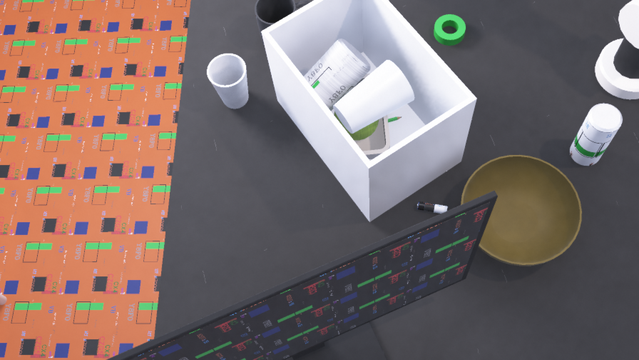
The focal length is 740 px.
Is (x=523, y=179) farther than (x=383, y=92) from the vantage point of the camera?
Yes

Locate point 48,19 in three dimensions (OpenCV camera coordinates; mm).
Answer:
(-992, -585, 2696)

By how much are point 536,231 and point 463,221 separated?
426mm

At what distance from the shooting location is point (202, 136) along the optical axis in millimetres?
1373

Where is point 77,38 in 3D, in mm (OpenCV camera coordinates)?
(-870, -506, 2651)

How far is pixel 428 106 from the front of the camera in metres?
1.28

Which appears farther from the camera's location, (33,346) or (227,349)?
(33,346)

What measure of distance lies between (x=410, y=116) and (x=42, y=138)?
5.187ft

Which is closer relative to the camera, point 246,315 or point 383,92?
point 246,315

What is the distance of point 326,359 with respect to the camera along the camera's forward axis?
117.9 cm

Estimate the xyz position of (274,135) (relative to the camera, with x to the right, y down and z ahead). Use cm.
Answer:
(-8.4, -8.2, 136.4)

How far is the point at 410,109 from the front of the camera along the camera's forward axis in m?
1.36

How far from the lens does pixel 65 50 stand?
263.4 centimetres

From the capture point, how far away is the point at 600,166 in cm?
129.4

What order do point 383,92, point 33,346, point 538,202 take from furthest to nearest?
point 33,346 > point 538,202 > point 383,92

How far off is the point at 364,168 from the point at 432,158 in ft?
0.53

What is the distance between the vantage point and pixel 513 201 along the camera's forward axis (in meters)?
1.27

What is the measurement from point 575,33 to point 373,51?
0.39 metres

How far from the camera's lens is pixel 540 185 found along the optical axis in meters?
1.26

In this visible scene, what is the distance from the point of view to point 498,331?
1.19 meters

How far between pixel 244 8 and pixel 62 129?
1254 mm

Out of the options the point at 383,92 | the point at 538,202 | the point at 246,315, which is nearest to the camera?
the point at 246,315

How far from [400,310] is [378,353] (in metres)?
0.08
